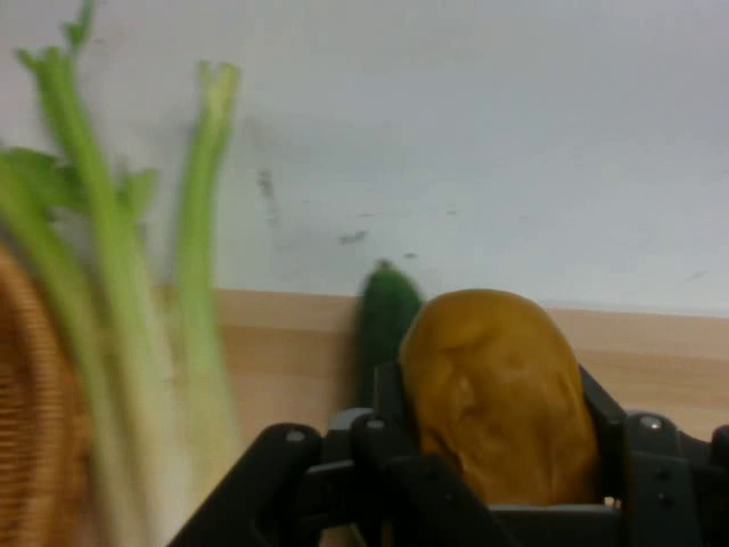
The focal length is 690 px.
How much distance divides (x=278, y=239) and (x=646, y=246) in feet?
0.647

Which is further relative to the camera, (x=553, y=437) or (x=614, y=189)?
(x=614, y=189)

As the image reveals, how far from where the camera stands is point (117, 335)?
1.036ft

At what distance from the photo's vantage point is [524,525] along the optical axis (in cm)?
10.8

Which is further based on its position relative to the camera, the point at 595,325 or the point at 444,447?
the point at 595,325

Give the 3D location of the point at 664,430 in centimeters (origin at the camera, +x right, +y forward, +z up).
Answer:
(5.6, 13.0, -2.9)

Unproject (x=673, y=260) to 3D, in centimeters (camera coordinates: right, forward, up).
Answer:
(16.0, 36.0, 0.6)

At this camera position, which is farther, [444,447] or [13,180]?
[13,180]

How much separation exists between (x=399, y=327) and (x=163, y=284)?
12.7 centimetres

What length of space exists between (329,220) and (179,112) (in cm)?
12.2

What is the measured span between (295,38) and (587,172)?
0.199 metres

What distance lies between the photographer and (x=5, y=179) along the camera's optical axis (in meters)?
0.380

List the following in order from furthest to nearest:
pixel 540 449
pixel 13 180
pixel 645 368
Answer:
pixel 13 180 > pixel 645 368 > pixel 540 449

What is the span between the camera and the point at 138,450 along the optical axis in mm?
289

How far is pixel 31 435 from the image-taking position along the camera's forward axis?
1.082ft

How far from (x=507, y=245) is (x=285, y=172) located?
0.134 m

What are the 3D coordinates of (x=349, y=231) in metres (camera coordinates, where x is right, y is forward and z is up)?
(-0.009, 0.383, 0.023)

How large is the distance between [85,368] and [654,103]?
1.098 ft

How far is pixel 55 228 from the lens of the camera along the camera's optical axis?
384mm

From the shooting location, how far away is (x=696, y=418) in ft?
1.055

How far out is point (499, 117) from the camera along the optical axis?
15.90 inches

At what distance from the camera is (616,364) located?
0.333 metres

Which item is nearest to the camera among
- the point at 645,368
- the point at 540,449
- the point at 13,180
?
the point at 540,449
